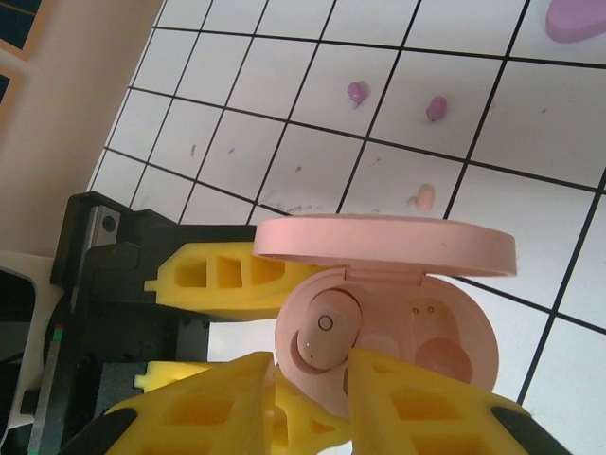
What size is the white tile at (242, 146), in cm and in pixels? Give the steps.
Physical span ≈ 9.2 cm
Opposite edges: (226, 188), (254, 116)
Span in the image = √((254 - 226)² + (188 - 116)²) = 77 px
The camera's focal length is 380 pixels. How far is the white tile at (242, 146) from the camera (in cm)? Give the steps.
Distance = focal length · physical span / span in the image = 380 · 9.2 / 77 = 45.4 cm
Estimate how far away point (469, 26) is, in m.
0.353
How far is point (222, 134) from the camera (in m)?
0.467
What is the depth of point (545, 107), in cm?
31.1
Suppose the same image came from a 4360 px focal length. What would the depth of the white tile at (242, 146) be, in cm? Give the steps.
Distance = focal length · physical span / span in the image = 4360 · 9.2 / 77 = 520.9 cm
